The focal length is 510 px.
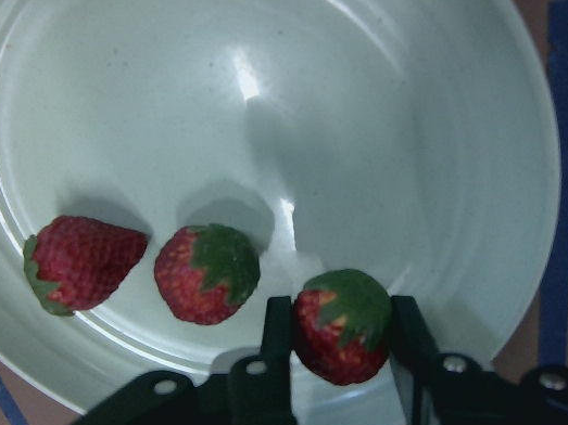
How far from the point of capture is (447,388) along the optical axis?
100 millimetres

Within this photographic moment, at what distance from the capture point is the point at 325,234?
0.542ft

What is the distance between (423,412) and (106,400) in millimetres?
68

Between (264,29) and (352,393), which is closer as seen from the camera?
(264,29)

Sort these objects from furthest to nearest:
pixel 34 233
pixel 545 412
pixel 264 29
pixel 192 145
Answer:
pixel 34 233, pixel 192 145, pixel 264 29, pixel 545 412

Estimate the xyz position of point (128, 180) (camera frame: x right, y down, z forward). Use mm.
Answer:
(-50, -10, 167)

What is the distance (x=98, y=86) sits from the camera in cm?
15.1

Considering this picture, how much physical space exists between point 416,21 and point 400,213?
5.8cm

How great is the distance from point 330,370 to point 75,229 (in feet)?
0.300

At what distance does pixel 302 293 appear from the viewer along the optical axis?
0.144 meters

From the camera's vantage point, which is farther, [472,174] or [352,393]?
[352,393]

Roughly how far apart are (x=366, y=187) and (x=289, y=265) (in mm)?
40

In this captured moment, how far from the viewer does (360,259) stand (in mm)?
167

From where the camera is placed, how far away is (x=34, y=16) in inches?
5.56

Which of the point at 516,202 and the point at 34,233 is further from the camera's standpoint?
the point at 34,233

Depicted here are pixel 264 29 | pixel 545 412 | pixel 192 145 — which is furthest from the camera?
pixel 192 145

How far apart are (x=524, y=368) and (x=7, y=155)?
0.646 feet

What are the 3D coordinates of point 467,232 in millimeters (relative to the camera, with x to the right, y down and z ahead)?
(55, 6, 150)

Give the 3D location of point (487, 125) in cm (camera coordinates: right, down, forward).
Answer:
(5.3, -2.3, 13.1)

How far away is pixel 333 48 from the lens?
0.444ft

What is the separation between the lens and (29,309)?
191 mm

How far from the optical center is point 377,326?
136mm

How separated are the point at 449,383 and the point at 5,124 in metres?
0.146
